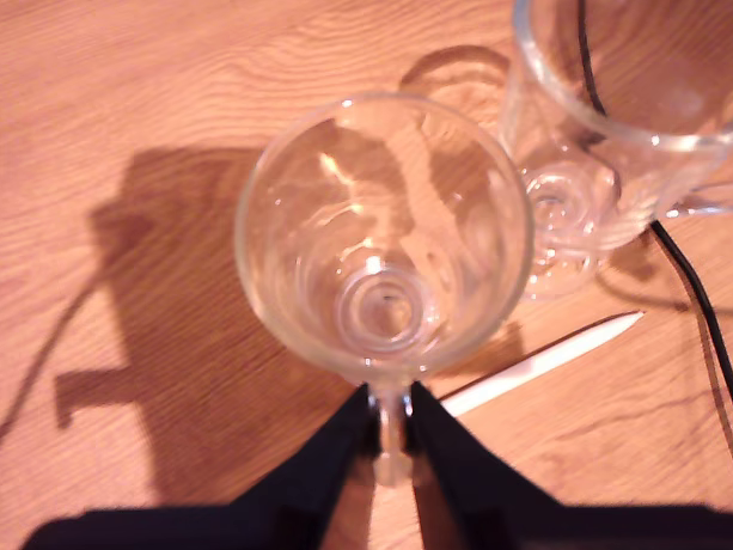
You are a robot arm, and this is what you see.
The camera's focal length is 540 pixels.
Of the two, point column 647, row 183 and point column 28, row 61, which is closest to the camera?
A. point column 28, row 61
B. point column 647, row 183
B

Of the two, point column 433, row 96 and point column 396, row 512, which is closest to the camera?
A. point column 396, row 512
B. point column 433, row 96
A

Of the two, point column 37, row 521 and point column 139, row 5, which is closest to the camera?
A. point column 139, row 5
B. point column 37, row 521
B

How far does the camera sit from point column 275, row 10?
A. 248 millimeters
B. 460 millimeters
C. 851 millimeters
A

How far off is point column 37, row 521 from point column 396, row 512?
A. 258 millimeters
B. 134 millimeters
B

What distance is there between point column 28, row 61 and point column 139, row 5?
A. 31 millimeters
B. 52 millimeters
B

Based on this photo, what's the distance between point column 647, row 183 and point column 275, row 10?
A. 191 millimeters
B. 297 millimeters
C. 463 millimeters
A

